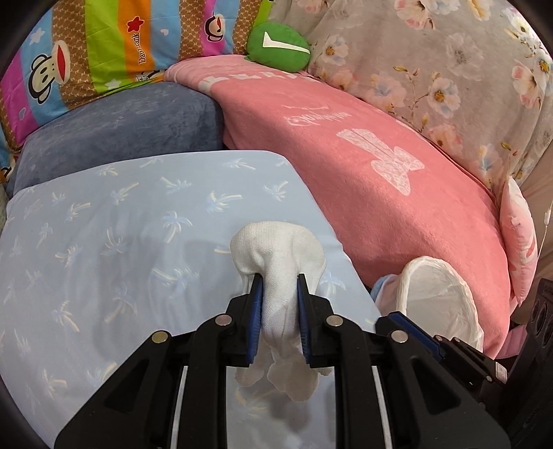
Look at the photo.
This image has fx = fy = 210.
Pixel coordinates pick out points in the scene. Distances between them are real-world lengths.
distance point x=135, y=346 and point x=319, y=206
Just about 428 mm.
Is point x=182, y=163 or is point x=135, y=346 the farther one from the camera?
That would be point x=182, y=163.
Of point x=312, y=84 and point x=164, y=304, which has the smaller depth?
I'd say point x=164, y=304.
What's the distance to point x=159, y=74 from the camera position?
About 638 mm from the camera.
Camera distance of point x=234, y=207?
Roughly 299 mm from the viewpoint.
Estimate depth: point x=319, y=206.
I'd say 469 mm.
